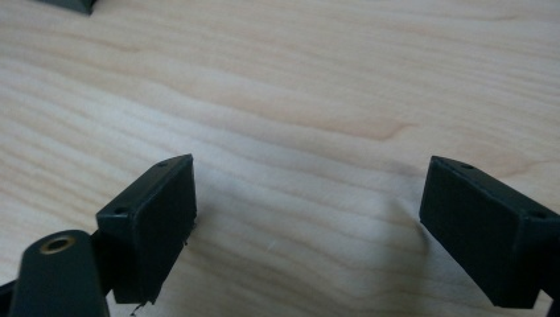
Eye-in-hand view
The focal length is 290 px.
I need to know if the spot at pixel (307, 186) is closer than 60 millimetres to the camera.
No.

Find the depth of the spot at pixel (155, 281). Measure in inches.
3 inches.

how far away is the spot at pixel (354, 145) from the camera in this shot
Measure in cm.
12 centimetres.

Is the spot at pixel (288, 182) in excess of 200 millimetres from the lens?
No.

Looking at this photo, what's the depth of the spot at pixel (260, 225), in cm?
10 centimetres.

